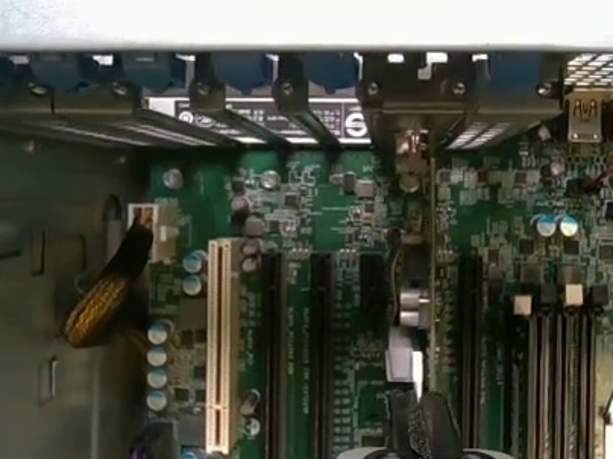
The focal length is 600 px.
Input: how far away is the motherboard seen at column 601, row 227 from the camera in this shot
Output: 9.4 inches
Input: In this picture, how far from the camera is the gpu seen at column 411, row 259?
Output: 7.6 inches
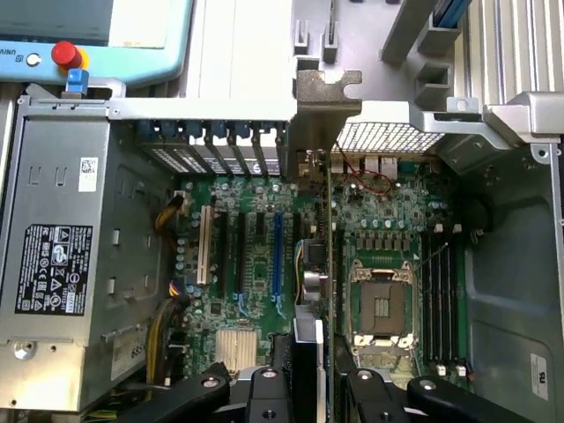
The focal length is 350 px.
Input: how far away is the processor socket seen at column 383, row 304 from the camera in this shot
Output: 14.9 inches
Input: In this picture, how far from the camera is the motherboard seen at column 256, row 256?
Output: 15.4 inches
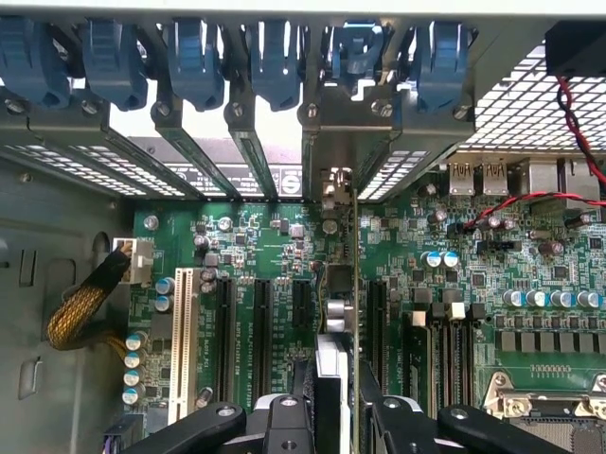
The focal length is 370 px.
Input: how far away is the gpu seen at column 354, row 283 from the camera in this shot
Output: 5.9 inches
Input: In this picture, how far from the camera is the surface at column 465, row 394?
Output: 7.8 inches
